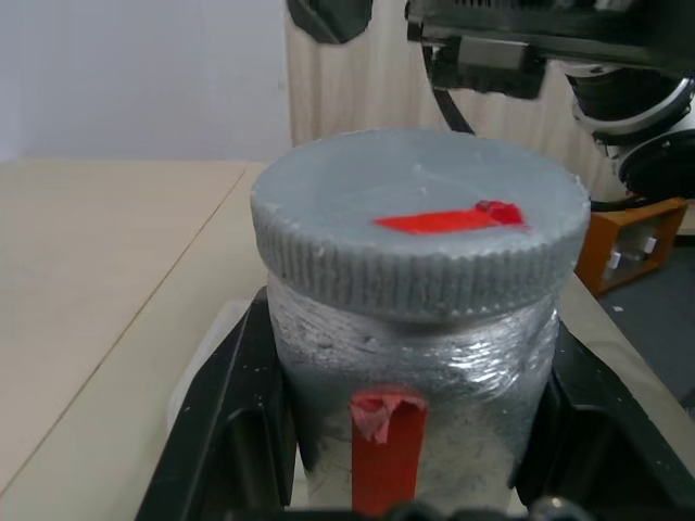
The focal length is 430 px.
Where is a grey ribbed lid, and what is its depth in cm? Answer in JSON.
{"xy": [408, 168], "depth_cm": 6.6}
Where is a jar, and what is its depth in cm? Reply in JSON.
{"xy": [380, 325], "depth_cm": 5.3}
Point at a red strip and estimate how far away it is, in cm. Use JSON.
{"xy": [489, 214], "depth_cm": 5.5}
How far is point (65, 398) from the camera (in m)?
0.26
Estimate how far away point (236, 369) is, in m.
0.06
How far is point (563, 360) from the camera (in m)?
0.07
